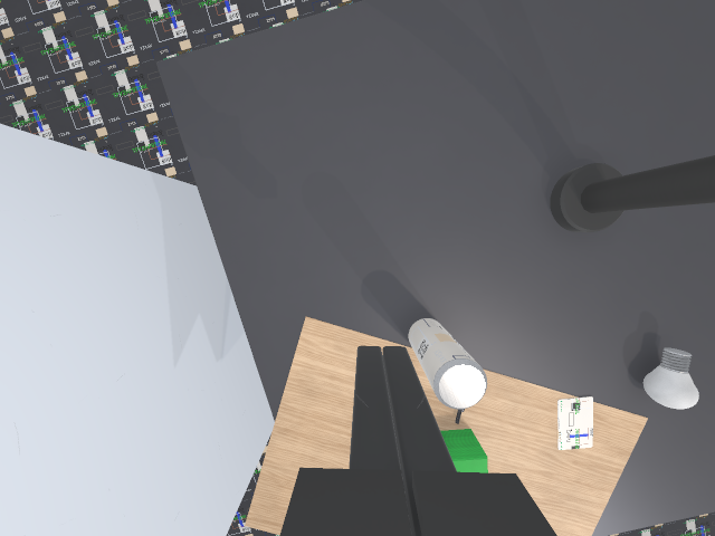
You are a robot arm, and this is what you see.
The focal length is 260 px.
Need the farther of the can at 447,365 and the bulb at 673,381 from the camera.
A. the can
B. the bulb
B
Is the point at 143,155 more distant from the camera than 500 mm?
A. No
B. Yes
B
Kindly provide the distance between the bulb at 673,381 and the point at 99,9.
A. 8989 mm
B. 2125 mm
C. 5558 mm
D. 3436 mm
B
